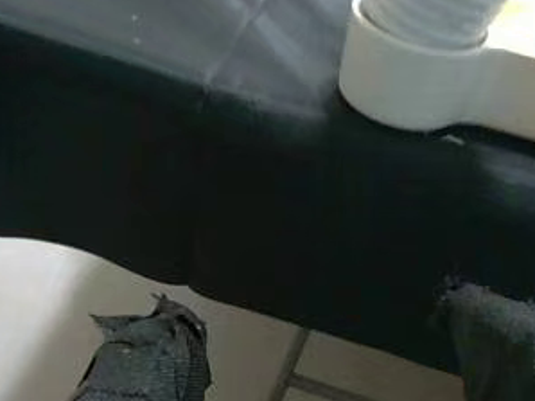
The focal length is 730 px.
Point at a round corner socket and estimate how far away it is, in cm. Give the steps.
Location: (404, 85)
Edge pixels: (344, 46), (469, 100)
Apparent span = sqrt((469 - 344)**2 + (100 - 46)**2) = 136 px
Real span ~ 4.7 cm
Depth = focal length * real span / apparent span = 730 * 4.7 / 136 = 25.2 cm
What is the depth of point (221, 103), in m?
0.254
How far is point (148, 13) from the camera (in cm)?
28.2
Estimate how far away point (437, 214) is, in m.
0.250
